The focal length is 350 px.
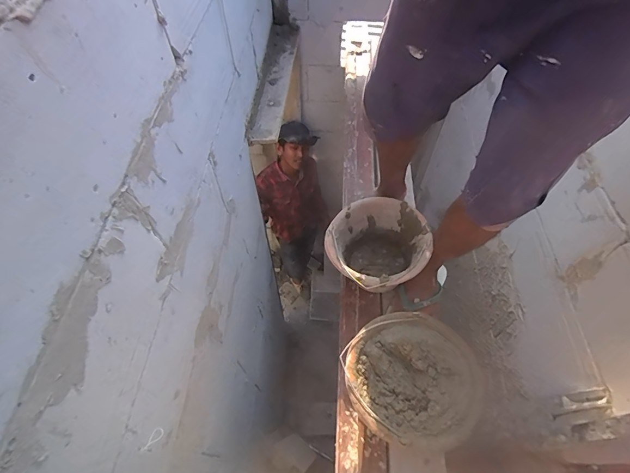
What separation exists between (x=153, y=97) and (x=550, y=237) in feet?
3.024

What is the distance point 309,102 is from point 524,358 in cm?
158.0

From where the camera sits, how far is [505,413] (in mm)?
1022

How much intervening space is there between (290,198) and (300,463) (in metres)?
1.443

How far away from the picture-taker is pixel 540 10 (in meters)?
0.434

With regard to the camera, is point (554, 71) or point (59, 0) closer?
point (59, 0)

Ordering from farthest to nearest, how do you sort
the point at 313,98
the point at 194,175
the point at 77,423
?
the point at 313,98
the point at 194,175
the point at 77,423

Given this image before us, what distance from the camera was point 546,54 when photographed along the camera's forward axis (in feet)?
1.457

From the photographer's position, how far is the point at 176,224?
602 millimetres

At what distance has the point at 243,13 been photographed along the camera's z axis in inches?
39.93

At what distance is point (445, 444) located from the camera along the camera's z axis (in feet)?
2.031

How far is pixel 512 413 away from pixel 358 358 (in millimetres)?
627

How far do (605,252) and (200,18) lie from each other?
0.941 metres

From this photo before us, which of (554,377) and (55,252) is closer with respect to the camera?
(55,252)

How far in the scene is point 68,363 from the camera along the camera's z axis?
35.5cm

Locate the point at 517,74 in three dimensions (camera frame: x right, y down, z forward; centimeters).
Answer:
(28.6, -22.8, 49.0)

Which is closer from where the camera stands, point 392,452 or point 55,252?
point 55,252

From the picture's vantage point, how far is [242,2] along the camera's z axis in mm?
1002

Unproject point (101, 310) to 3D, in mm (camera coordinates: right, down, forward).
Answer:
(-250, 86, 406)

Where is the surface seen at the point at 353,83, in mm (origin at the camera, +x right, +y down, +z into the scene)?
(174, -690, 1568)

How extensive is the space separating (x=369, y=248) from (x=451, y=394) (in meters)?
0.444

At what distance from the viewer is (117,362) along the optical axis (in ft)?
1.475

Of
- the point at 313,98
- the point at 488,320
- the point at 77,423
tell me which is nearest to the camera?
the point at 77,423
